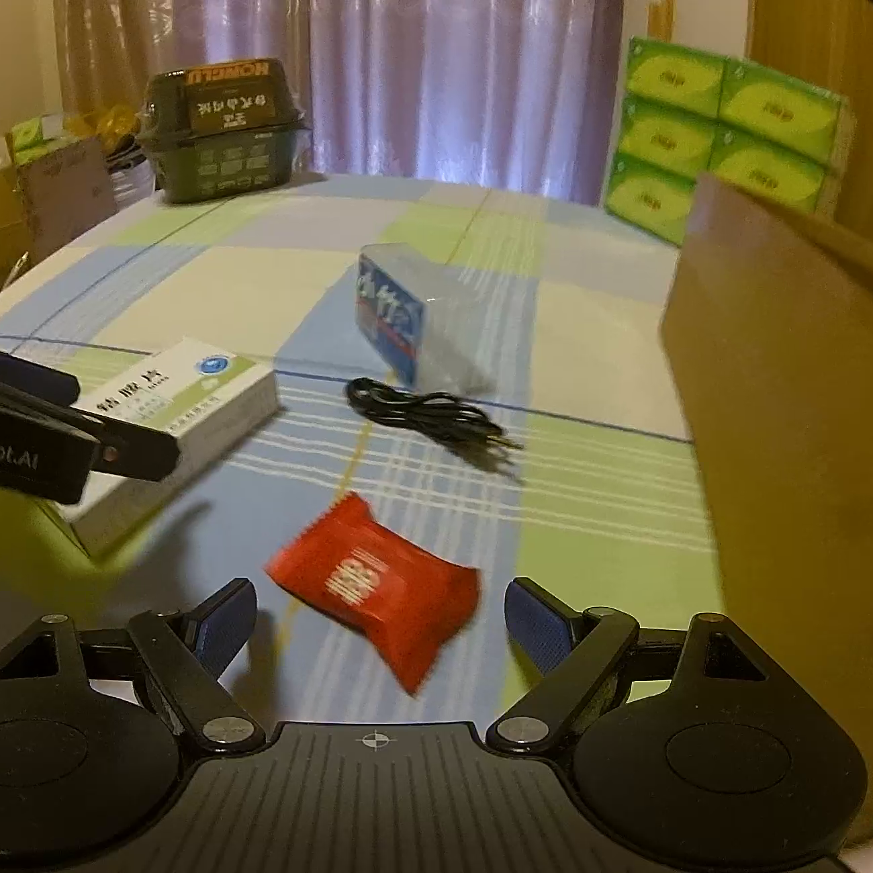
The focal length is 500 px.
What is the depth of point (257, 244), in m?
0.418
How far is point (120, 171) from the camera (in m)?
1.141
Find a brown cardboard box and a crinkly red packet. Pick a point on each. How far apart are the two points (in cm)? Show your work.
Brown cardboard box: at (779, 403), depth ≈ 13.8 cm
Crinkly red packet: at (377, 585), depth ≈ 15.9 cm
Offset in the image plane ≈ 15.9 cm
Depth offset = 15.9 - 13.8 = 2.1 cm
Distance = sqrt(offset in the image plane^2 + depth offset^2) = sqrt(15.9^2 + 2.1^2) = 16.0 cm
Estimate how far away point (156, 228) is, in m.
0.470
